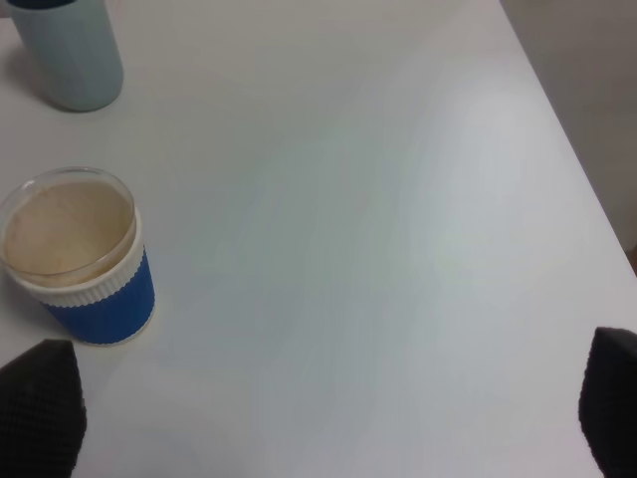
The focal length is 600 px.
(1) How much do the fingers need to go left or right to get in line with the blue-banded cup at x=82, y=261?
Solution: 4.7 inches to the left.
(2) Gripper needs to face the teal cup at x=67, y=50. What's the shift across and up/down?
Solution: 7.0 inches to the left and 1.1 inches up.
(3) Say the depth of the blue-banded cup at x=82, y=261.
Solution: ~12.5 inches.
